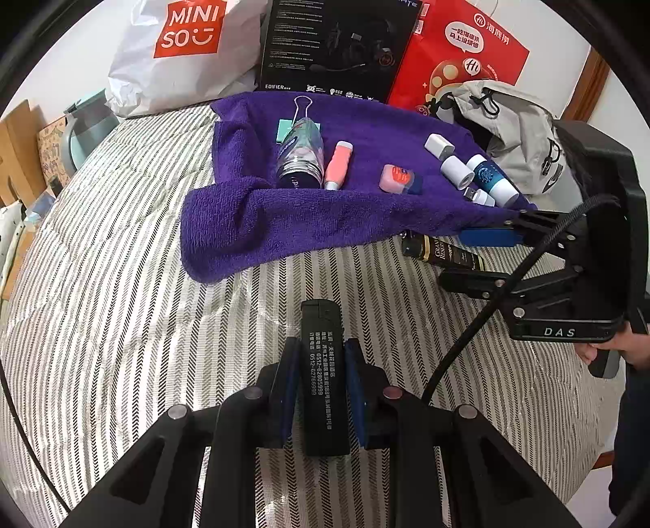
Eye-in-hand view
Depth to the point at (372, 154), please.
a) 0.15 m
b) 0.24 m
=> b)
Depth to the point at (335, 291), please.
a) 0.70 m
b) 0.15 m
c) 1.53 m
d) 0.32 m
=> b)
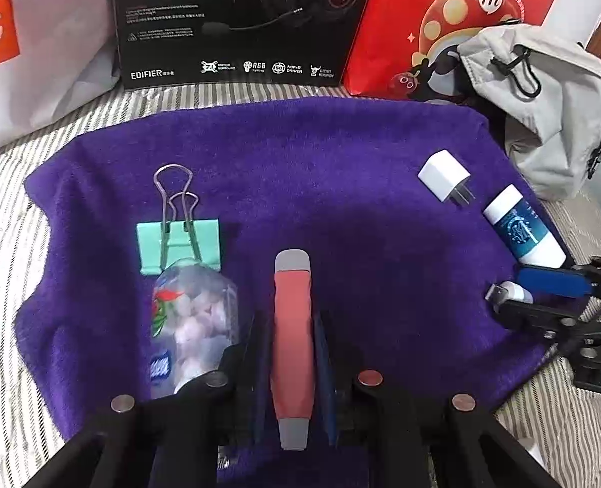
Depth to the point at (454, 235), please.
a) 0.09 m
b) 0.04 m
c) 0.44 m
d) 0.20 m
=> d)
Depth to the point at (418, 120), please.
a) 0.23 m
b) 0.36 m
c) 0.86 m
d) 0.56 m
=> a)
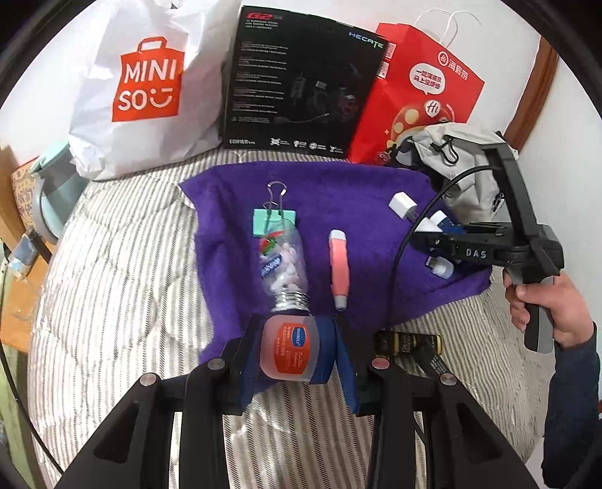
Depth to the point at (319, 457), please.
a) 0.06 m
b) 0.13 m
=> b)
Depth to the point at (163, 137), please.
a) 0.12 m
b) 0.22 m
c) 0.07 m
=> b)
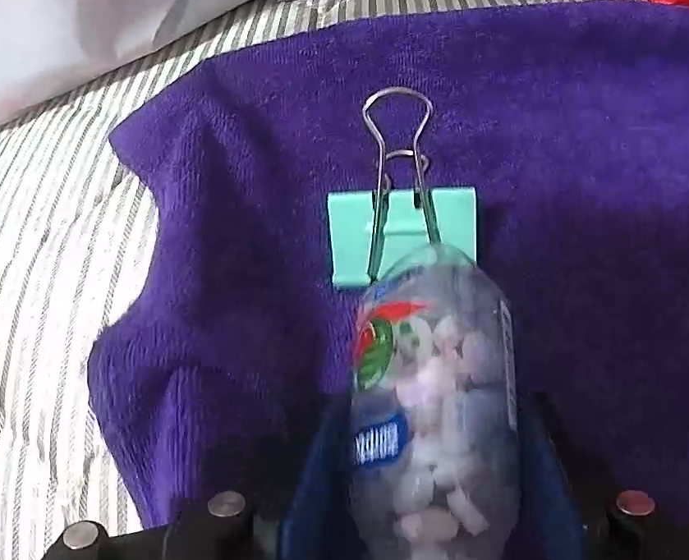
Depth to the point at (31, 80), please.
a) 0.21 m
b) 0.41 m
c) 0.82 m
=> a)
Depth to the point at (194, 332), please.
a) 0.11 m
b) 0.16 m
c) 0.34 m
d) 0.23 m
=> a)
